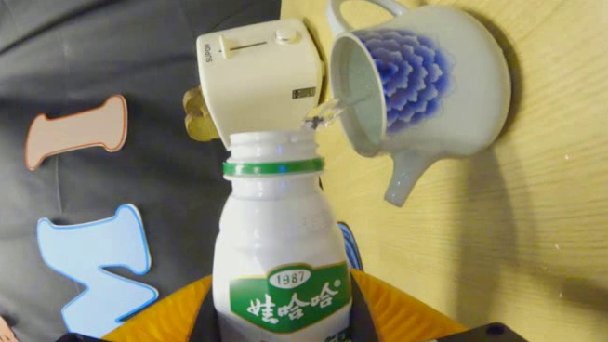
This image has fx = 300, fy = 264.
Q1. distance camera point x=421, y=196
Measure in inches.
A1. Around 9.0 inches.

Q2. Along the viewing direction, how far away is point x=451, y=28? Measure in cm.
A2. Around 9.8 centimeters.

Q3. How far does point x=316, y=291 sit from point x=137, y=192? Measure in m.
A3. Around 0.552 meters.

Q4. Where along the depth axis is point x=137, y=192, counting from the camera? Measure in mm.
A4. Around 534 millimeters.

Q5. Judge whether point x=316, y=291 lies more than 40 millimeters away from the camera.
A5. Yes.

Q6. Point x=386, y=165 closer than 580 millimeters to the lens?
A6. Yes.

